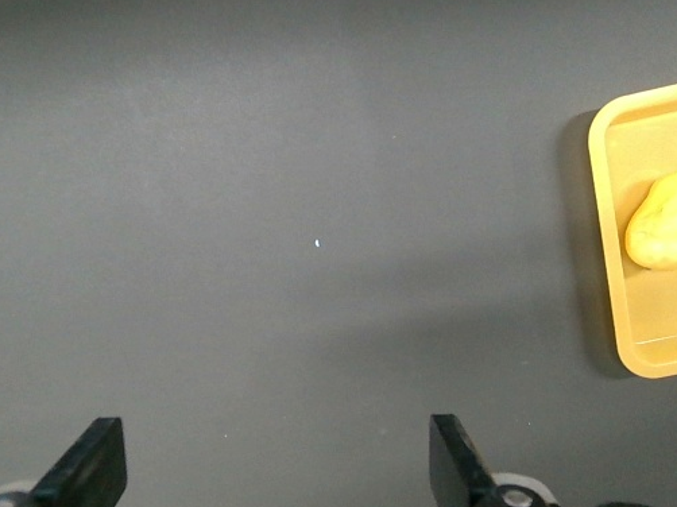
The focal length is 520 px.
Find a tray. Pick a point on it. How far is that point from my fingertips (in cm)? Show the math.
Where the fingertips would meet: pixel (278, 450), depth: about 16.4 cm
Tray: pixel (674, 317), depth: about 50.8 cm
Forward = object depth - fingertip depth = 50.8 - 16.4 = 34.4 cm
Right of the fingertips: about 36.6 cm
Down from the fingertips: about 0.1 cm
Distance = sqrt(forward^2 + right^2 + down^2) = sqrt(34.4^2 + 36.6^2 + 0.1^2) = 50.2 cm
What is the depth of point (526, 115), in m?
0.485
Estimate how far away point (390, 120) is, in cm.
48.7
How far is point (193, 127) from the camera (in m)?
0.490
